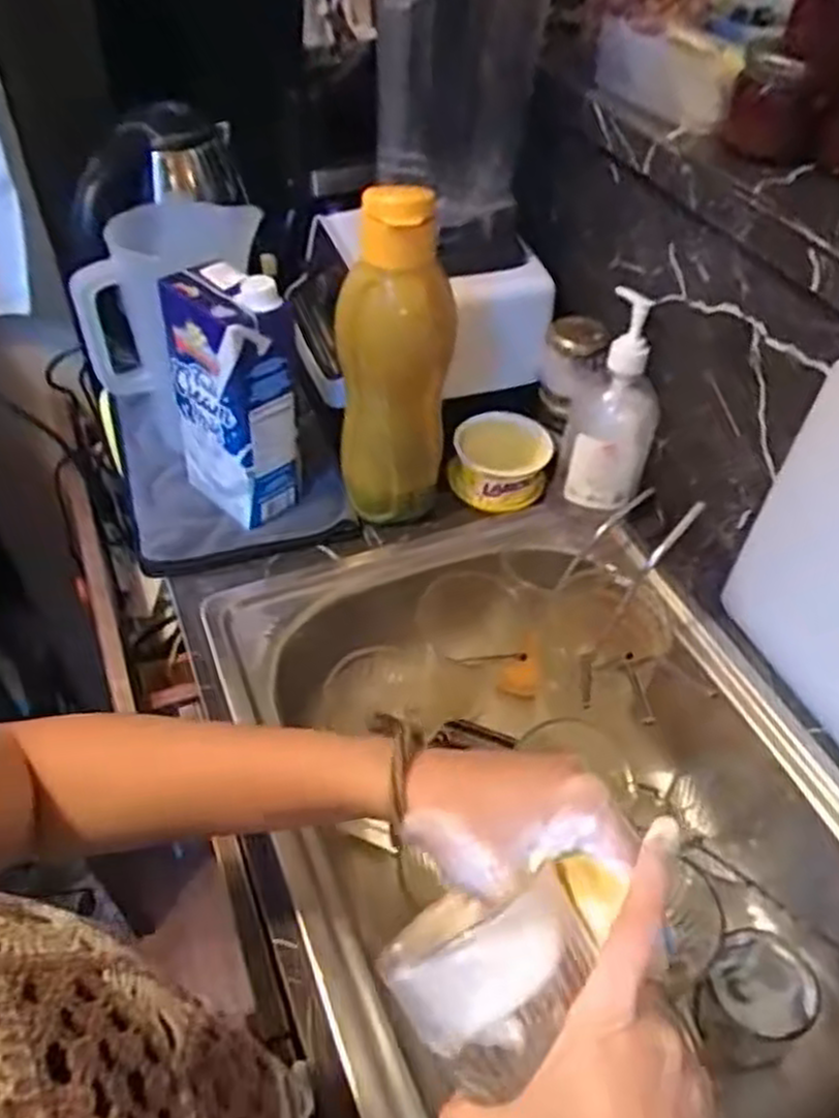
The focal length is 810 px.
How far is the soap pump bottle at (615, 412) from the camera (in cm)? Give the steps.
Edge pixels: (646, 296), (589, 510)
Real span ~ 18.5 cm
Span in the image = sqrt((646 - 589)**2 + (510 - 296)**2) = 221 px
Depth = focal length * real span / span in the image = 810 * 18.5 / 221 = 67.8 cm
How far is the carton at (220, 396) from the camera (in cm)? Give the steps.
Edge pixels: (218, 263), (256, 528)
Real span ~ 21.3 cm
Span in the image = sqrt((256 - 218)**2 + (528 - 263)**2) = 268 px
Depth = focal length * real span / span in the image = 810 * 21.3 / 268 = 64.4 cm
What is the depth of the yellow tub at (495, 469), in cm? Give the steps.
Edge pixels: (448, 462), (551, 462)
Real span ~ 9.4 cm
Span in the image = 551 - 448 = 103 px
Depth = focal length * real span / span in the image = 810 * 9.4 / 103 = 73.9 cm
